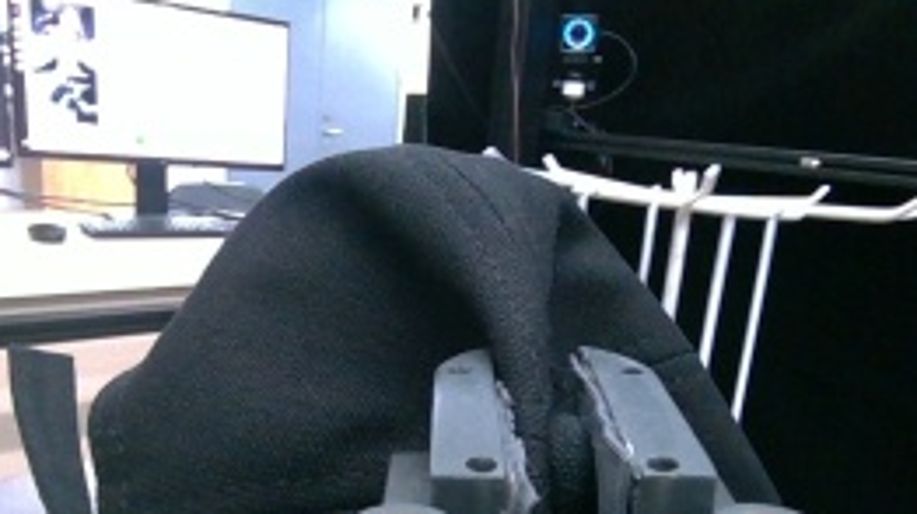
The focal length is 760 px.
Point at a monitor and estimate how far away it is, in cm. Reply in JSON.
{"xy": [145, 78], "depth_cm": 164.8}
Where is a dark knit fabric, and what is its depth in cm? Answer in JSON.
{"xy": [274, 421], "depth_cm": 14.1}
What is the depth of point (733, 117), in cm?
130.4
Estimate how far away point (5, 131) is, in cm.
152.0
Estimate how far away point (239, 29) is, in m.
1.739
